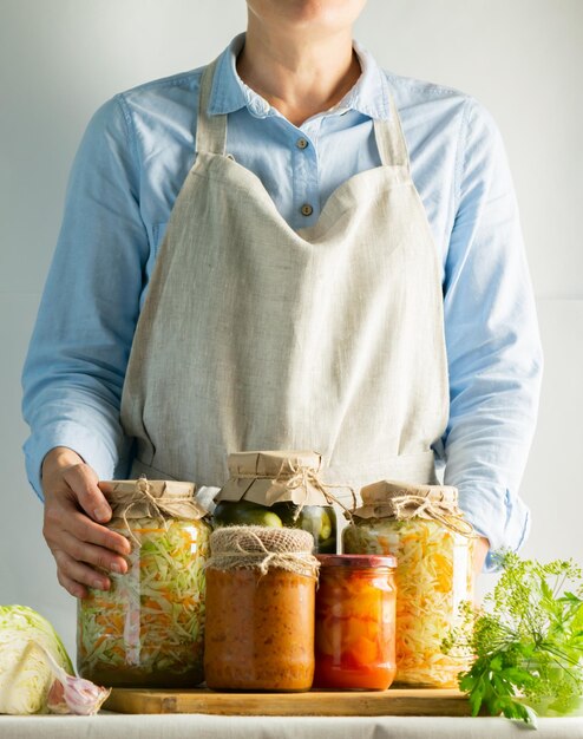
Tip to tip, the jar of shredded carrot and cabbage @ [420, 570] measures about 0.19 meters.
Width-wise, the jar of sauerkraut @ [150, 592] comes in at 0.10 meters.
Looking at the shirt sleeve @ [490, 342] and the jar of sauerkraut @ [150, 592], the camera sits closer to the jar of sauerkraut.
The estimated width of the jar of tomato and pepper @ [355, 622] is 0.07 meters.
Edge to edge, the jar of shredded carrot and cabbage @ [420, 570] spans 0.12 meters.
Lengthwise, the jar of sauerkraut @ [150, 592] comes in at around 0.19 meters.
